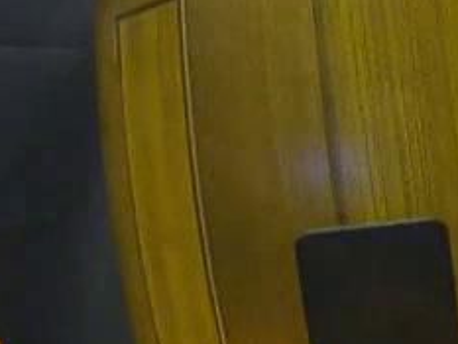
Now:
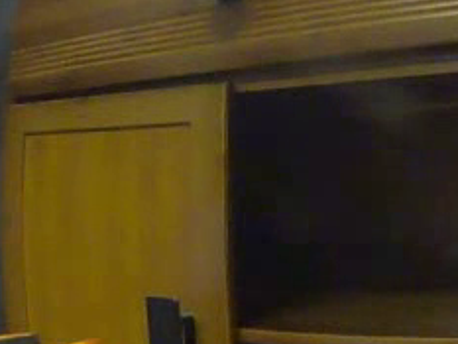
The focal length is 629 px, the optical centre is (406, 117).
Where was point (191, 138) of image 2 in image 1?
moved
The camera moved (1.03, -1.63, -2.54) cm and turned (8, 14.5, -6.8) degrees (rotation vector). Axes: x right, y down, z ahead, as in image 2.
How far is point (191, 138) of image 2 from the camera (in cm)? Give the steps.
Match in image 1: it moved, so can't triangulate
Depth by eye ≈ 8.8 cm
